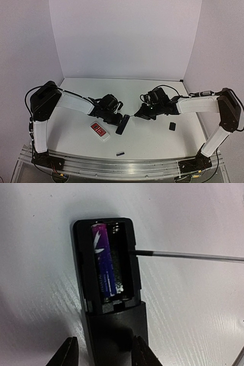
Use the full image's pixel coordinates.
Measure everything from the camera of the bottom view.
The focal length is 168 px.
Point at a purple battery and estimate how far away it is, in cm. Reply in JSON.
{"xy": [103, 262], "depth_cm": 9.4}
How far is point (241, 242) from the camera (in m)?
0.191
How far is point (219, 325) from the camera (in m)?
0.161
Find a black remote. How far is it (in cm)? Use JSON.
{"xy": [116, 323], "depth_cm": 9.5}
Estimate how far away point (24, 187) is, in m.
0.088
